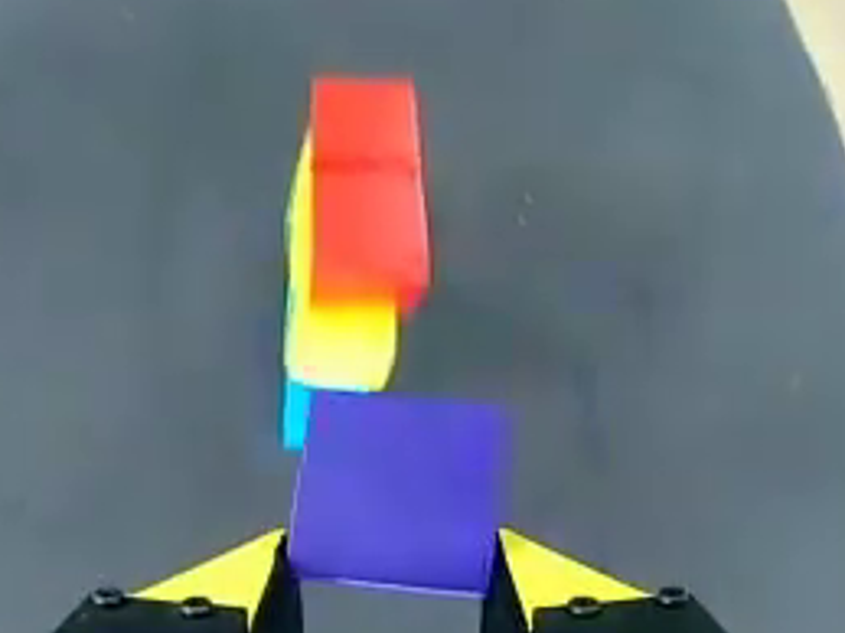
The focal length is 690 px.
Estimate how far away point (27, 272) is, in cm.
28.1
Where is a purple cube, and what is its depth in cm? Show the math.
Pixel: (393, 494)
Endpoints: (298, 481), (499, 503)
Size in the image = sqrt((499 - 298)^2 + (503 - 481)^2) = 202 px
Actual size ≈ 3.0 cm
Depth = focal length * actual size / size in the image = 690 * 3.0 / 202 = 10.2 cm
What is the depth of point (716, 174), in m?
0.359
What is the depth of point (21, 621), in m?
0.222
